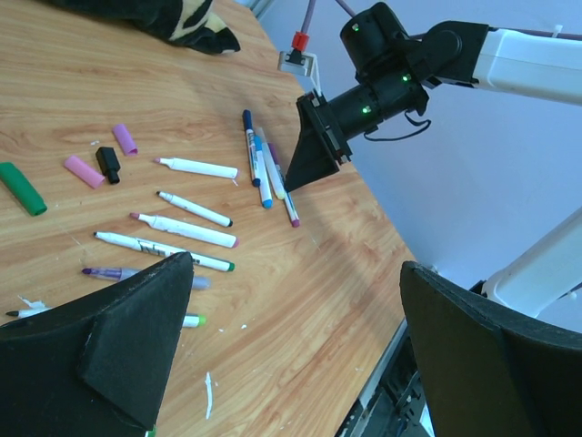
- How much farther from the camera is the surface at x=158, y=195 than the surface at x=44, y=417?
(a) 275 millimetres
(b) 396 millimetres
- (a)
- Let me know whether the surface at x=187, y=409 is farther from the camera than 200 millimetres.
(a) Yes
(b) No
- (a)
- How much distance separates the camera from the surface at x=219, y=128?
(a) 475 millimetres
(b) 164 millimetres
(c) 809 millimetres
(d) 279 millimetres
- (a)
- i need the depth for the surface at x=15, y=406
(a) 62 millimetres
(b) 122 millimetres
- (a)
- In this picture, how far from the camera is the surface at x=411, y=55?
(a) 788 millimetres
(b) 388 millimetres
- (b)
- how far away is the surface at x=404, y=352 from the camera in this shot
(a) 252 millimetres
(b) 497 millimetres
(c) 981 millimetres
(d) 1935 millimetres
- (b)
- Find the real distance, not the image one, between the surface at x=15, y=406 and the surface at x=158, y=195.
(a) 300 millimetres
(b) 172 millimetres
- (a)
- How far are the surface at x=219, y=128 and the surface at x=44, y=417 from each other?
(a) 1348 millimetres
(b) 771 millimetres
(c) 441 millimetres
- (c)
